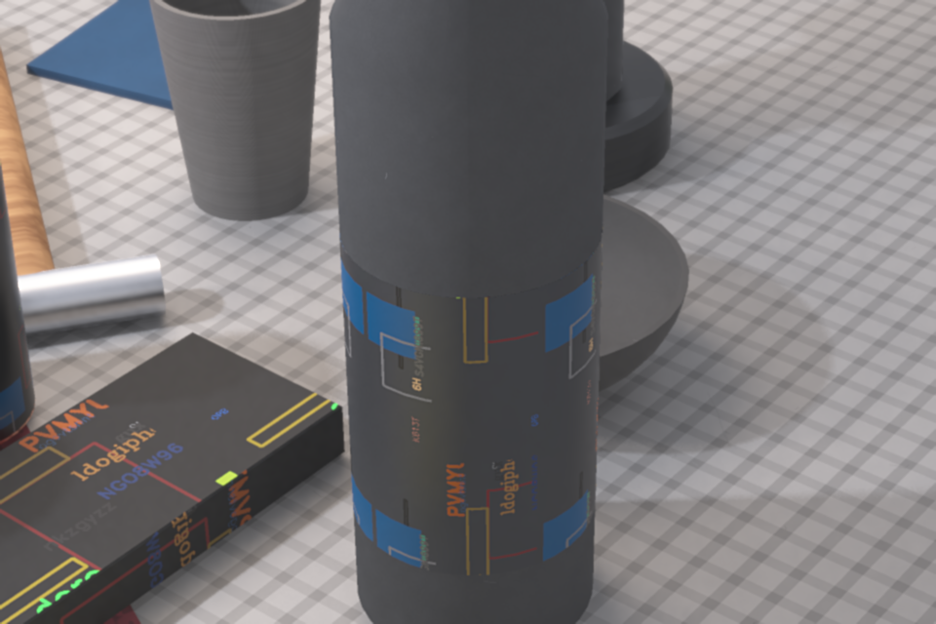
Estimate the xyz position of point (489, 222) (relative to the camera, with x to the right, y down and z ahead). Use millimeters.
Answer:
(7, -28, 700)

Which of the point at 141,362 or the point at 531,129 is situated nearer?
the point at 531,129

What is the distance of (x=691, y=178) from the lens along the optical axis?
1.081 meters

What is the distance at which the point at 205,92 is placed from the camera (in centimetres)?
100.9

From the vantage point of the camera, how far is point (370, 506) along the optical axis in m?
0.786

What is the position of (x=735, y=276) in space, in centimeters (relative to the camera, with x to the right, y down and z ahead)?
(12.0, -1.6, 100.9)

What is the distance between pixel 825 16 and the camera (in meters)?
1.224

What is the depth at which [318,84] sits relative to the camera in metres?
1.165

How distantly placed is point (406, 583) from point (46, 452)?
164 millimetres

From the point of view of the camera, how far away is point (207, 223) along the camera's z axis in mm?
1051

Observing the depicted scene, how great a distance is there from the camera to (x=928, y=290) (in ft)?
3.274

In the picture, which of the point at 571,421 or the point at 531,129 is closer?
the point at 531,129

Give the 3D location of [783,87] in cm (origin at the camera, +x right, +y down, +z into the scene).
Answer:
(16.2, -11.5, 115.6)

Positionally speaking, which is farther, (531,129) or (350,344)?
(350,344)

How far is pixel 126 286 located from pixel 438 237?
297 millimetres

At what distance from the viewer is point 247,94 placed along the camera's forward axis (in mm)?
1007

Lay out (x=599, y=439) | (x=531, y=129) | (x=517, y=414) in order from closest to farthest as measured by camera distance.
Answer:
(x=531, y=129) < (x=517, y=414) < (x=599, y=439)

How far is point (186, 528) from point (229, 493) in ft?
0.076

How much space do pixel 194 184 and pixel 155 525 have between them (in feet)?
0.871

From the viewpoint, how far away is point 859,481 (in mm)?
885

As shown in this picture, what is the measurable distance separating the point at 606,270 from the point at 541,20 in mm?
312

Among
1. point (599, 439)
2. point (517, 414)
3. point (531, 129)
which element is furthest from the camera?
point (599, 439)

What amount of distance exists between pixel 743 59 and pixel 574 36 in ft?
1.680
